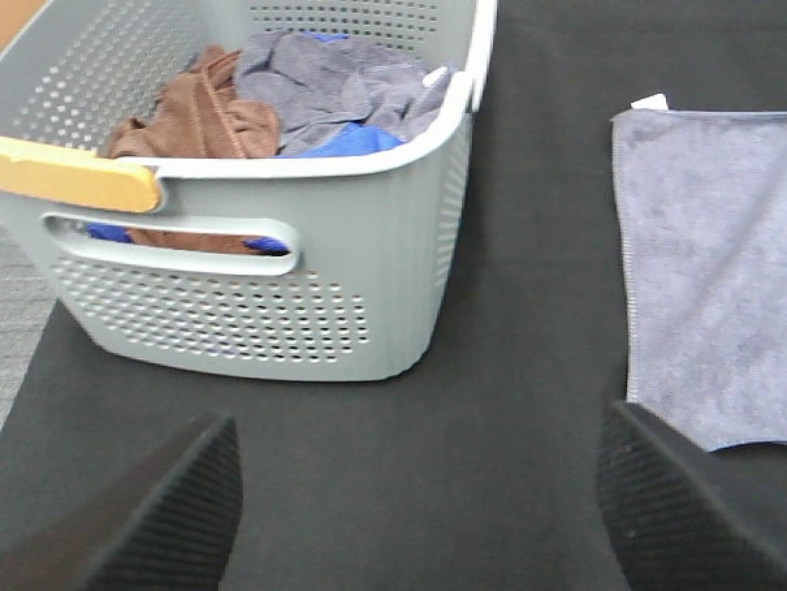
Work out how much the end effector should move sideways and vertically to point at the yellow strip at (35,169).
15.0 cm left, then 2.3 cm up.
Tell me how much farther the gripper must advance to line up with the grey perforated basket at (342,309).
21.0 cm.
Looking at the wrist feed, should the fingers be moved up or down to point at the brown cloth at (200,120)?
Up.
Side offset from my fingertips to the brown cloth at (200,120)?
15.1 cm left.
Compute the distance along the gripper's forward axis from the finger tips to the brown cloth at (200,120).
38.7 cm.
Is the grey perforated basket left or right of the gripper, and by how much?
3.4 cm left.
How far is the yellow strip at (35,169) from where the picture was taken?
26.2 cm.
